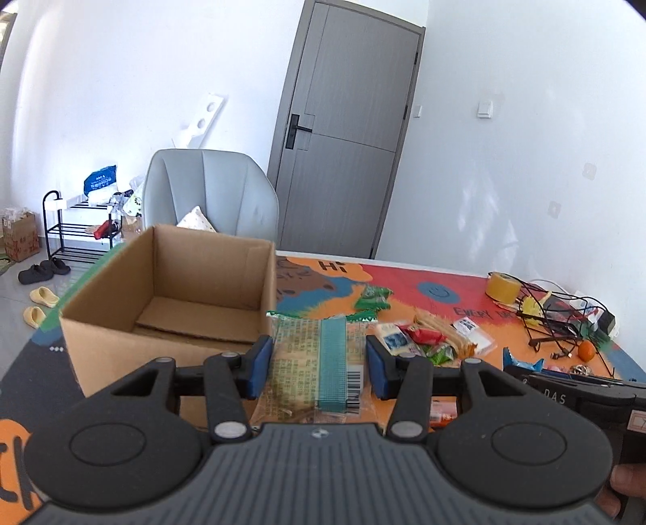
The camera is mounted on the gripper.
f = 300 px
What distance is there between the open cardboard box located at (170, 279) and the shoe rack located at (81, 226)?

202 cm

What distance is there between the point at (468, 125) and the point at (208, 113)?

146 cm

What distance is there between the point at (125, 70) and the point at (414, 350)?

219 cm

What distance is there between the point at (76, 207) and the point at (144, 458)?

215 cm

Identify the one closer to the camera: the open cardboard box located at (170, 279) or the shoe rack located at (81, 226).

the open cardboard box

